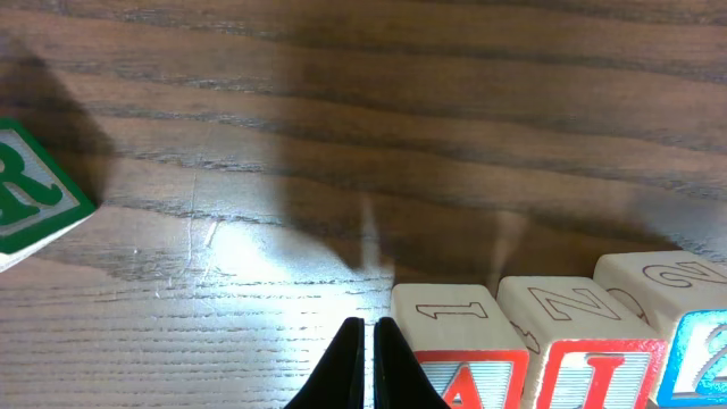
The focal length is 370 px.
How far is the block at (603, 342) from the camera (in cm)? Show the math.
Physical size ~ 3.1 cm
Edge pixels: (532, 342), (663, 342)
Apparent size = 663 - 532 = 131 px
Distance = focal length * physical size / apparent size = 370 * 3.1 / 131 = 8.8 cm
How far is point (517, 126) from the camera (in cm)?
10.0
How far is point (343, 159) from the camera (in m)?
0.10
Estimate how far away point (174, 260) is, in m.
0.11
